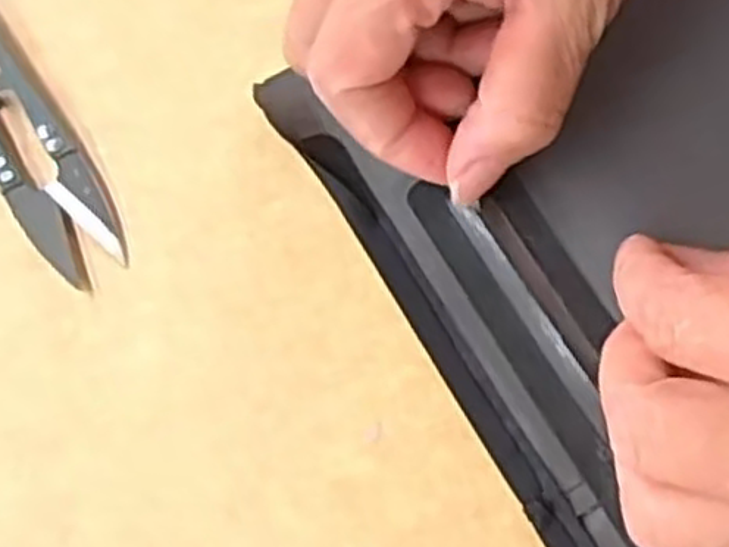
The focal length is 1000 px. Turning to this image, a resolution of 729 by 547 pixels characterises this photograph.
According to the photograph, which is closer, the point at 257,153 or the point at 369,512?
the point at 369,512

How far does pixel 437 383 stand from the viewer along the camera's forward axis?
10.00 inches

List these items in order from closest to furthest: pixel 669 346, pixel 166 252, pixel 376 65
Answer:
pixel 669 346
pixel 376 65
pixel 166 252

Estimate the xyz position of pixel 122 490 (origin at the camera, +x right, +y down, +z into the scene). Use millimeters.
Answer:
(-59, 54, 261)

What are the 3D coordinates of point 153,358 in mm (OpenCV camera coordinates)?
(-54, 22, 271)

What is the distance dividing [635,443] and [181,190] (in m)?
0.148

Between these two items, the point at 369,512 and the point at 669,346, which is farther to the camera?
the point at 369,512

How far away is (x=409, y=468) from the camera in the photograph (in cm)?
24.9

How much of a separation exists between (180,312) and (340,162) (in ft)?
0.193

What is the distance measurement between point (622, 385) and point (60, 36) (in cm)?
19.9

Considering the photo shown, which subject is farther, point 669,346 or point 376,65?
point 376,65

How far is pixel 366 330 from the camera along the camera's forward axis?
0.863 feet

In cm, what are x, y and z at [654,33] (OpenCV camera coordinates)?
(8.4, -7.0, 27.9)

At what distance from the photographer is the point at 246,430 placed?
26.0cm

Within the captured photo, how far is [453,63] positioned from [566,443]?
0.349 feet

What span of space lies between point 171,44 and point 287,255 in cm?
7.6

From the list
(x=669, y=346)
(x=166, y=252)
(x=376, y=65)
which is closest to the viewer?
(x=669, y=346)

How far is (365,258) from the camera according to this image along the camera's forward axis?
0.270 metres

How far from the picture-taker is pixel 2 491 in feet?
0.870

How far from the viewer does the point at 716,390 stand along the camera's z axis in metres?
0.200

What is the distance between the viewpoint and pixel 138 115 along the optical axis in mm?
294

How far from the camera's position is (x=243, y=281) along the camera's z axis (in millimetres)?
275

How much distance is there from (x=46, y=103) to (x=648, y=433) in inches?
7.63
